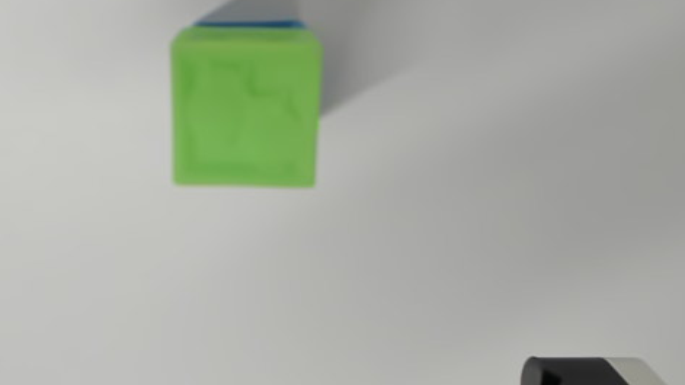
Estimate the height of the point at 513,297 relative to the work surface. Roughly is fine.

0 cm

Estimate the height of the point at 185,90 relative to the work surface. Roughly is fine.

10 cm

